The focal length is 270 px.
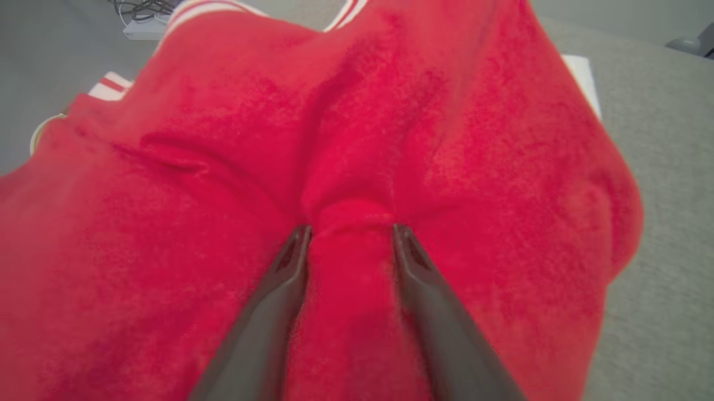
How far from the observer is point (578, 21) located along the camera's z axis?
0.608 feet

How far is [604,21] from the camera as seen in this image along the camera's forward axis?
0.611 ft

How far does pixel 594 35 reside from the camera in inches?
6.98

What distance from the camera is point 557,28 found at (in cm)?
18.2
